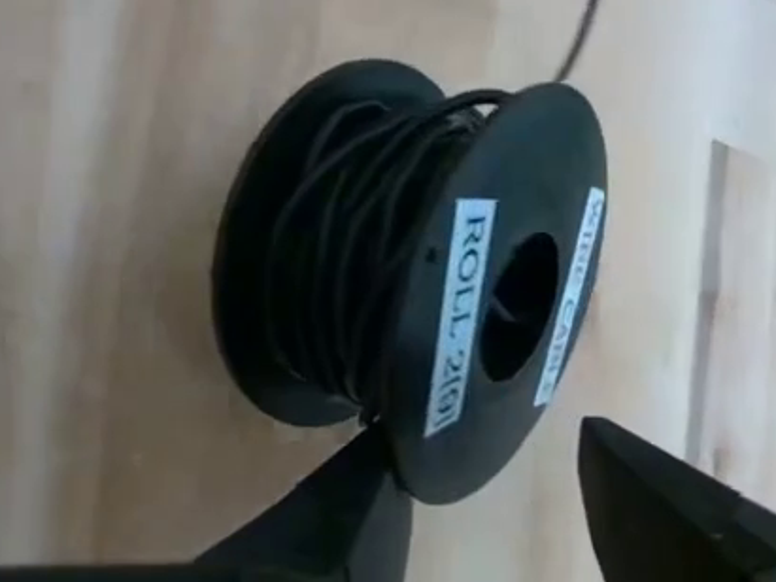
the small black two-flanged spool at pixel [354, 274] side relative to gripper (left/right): Left.
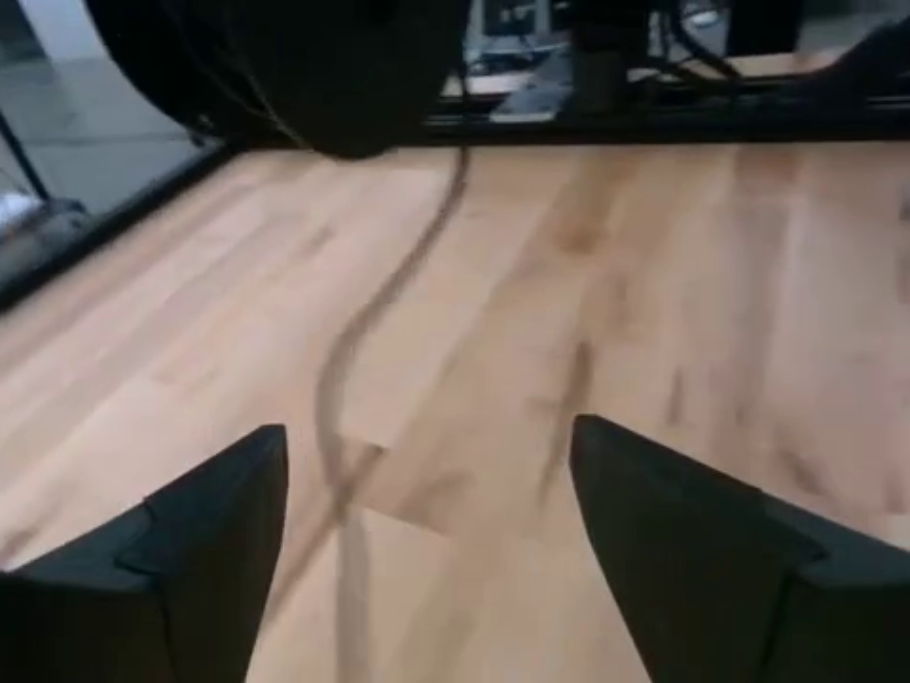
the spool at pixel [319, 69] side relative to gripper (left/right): Left.
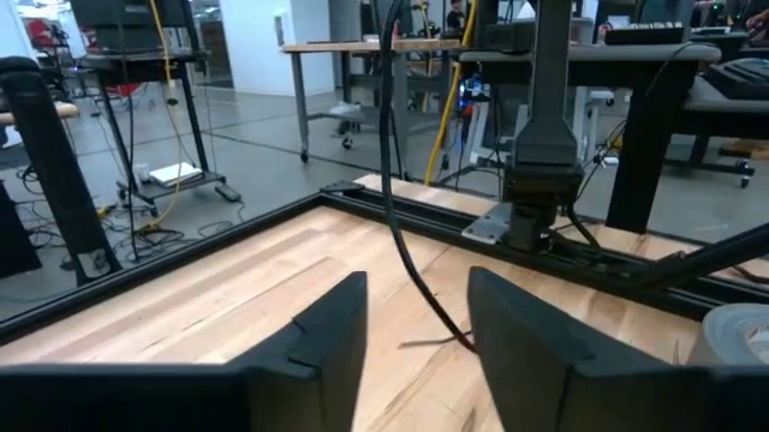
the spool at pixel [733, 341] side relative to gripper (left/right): Right.
